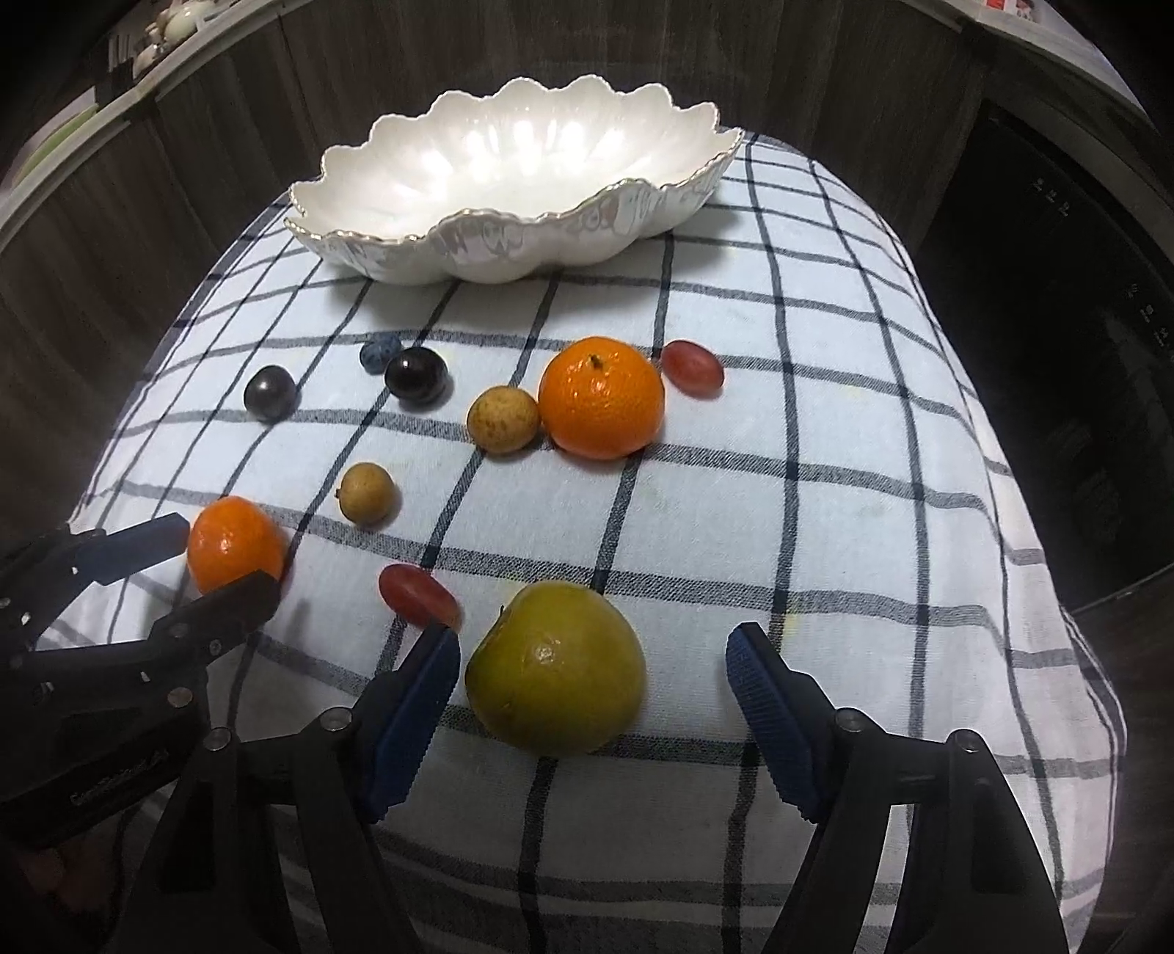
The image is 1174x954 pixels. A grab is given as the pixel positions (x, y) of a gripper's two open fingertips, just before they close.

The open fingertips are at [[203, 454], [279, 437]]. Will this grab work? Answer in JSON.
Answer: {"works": false, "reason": "misses"}

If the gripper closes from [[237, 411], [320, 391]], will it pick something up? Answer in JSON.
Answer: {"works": true}

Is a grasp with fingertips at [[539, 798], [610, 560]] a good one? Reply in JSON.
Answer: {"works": true}

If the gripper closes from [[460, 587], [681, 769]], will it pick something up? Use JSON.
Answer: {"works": true}

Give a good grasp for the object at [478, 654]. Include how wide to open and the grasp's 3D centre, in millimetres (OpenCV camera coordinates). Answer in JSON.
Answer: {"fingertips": [[491, 768], [637, 591]], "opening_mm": 70, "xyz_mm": [-8, 51, 126]}

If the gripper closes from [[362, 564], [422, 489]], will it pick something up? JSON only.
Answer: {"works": false, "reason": "slips"}

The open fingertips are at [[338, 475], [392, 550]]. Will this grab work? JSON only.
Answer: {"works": true}

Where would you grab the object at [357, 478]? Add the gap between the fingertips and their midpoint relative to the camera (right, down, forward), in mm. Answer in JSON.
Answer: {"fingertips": [[334, 542], [412, 459]], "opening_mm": 46, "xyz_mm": [-85, -2, 162]}

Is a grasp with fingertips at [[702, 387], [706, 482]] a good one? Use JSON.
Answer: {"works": false, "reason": "misses"}

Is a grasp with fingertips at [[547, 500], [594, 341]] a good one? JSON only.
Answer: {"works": true}

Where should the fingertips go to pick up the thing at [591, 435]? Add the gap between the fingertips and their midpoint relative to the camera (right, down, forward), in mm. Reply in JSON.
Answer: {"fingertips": [[456, 409], [680, 397]], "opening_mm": 90, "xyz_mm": [-10, -41, 174]}

